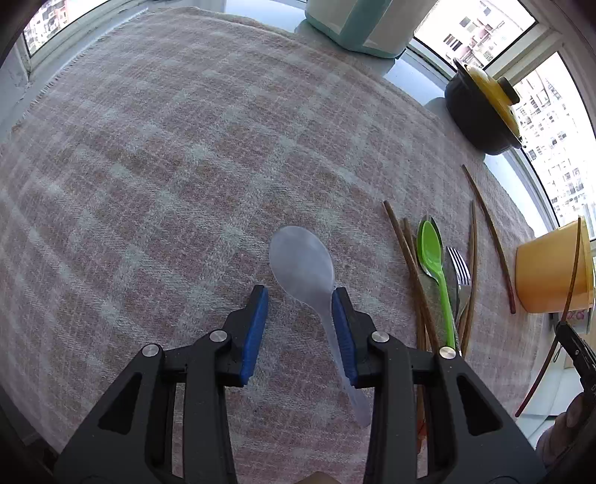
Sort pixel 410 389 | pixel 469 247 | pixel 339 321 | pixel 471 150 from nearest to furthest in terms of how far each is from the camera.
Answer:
pixel 410 389
pixel 339 321
pixel 469 247
pixel 471 150

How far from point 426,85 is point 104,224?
506 mm

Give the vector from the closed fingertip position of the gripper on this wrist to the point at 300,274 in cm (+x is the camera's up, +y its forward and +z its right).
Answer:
(1.3, 1.7, 0.2)

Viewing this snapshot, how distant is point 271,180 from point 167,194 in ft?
0.246

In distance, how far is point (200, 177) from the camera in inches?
5.75

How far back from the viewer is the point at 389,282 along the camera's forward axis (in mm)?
170

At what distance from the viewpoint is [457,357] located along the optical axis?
2.44 inches

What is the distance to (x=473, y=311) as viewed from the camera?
7.44 inches

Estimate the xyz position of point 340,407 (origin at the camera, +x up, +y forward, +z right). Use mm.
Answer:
(-123, 134, 31)

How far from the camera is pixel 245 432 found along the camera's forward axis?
0.112m

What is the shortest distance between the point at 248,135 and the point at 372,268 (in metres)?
0.142

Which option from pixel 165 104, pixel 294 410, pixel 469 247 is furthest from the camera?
pixel 469 247

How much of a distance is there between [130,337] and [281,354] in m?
0.100

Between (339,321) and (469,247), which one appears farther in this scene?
(469,247)

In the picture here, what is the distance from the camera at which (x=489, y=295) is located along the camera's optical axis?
0.712ft

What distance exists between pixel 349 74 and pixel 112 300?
33.5cm

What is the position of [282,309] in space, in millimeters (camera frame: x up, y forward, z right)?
(-44, 141, -10)

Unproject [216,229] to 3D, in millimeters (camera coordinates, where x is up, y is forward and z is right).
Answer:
(7, 141, -53)

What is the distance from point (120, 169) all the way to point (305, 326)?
0.177 metres

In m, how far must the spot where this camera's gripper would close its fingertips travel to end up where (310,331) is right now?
0.029

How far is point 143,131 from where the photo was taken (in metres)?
0.140

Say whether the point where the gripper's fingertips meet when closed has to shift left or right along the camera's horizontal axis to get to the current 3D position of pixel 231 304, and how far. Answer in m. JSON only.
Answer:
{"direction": "left", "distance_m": 0.040}

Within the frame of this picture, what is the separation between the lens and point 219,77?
0.173 meters

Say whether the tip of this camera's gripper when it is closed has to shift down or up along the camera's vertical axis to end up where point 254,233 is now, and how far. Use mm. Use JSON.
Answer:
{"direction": "up", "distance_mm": 39}

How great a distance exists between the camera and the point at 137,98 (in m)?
0.144

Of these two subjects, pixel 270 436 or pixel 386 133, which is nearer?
pixel 270 436

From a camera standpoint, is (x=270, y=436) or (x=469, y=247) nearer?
(x=270, y=436)
